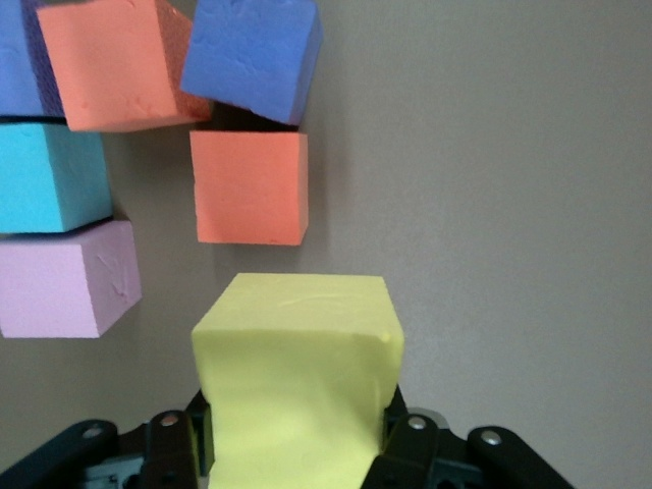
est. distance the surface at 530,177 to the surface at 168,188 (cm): 25.0
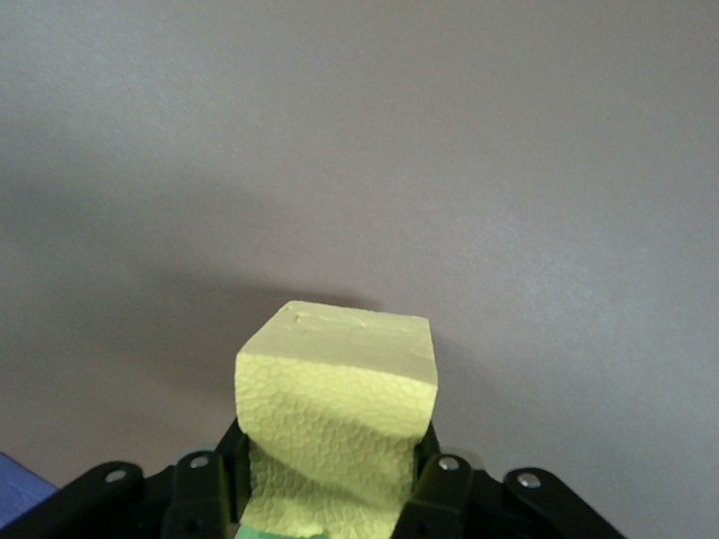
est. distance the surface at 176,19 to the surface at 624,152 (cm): 22.8
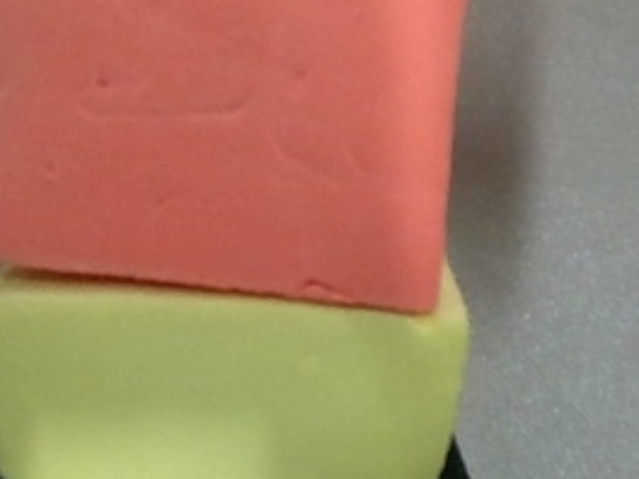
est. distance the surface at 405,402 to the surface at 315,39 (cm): 4.6
